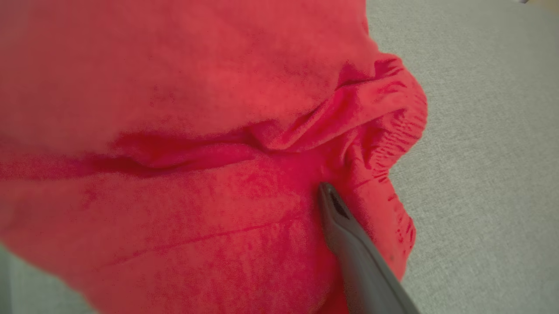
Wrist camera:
Q1. As seen in the photo, which lies farther from the camera: the spot at pixel (458, 251) or the spot at pixel (515, 181)?
A1. The spot at pixel (515, 181).

Q2. Which is further into the scene, the spot at pixel (508, 138) or the spot at pixel (430, 234)?
A2. The spot at pixel (508, 138).

Q3. Find the distance between the spot at pixel (485, 264) and the camera. I need it in meters.
A3. 0.114 meters.

